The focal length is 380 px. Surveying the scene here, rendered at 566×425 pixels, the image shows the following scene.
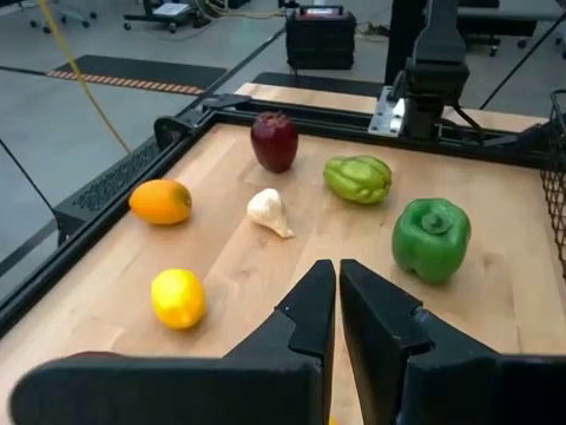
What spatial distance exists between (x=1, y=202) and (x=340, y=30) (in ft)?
9.45

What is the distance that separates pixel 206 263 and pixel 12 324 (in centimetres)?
20.5

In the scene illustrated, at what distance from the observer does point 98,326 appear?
39.8cm

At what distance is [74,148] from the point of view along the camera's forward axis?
248.9cm

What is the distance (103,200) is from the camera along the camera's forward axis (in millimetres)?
975

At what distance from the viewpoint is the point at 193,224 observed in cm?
50.9

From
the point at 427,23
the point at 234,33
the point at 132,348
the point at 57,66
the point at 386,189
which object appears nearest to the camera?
the point at 132,348

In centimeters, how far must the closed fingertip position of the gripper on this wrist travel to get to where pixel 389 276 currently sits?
34.0

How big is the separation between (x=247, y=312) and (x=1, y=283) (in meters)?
1.67

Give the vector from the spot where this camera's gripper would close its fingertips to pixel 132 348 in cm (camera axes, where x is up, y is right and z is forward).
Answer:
(-11.3, -16.2, 26.8)

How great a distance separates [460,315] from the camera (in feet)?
1.25

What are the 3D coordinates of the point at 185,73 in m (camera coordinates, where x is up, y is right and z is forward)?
(1.257, -0.880, 3.509)

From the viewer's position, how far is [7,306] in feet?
1.32

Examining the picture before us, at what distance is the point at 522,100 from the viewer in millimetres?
2577

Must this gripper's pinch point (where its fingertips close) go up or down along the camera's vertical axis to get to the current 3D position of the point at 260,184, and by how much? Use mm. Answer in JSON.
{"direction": "up", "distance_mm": 61}

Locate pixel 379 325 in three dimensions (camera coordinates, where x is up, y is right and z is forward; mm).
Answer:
(-21, 18, 70)

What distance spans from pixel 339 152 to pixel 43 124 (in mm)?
2826

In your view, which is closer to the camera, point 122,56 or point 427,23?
point 427,23

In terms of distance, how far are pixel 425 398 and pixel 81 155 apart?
106.77 inches

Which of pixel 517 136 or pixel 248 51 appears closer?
pixel 517 136

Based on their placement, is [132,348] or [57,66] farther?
[57,66]

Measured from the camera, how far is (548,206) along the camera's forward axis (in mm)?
498

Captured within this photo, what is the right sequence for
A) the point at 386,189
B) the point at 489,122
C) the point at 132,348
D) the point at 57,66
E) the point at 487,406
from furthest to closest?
the point at 57,66 > the point at 489,122 > the point at 386,189 > the point at 132,348 > the point at 487,406

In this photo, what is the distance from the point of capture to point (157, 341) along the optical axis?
15.00 inches

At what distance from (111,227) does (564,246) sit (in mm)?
573

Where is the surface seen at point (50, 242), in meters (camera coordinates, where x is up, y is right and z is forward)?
(-0.139, -1.072, 1.794)

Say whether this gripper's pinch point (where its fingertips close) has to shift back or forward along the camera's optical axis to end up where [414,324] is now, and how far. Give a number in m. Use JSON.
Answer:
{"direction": "back", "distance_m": 0.042}
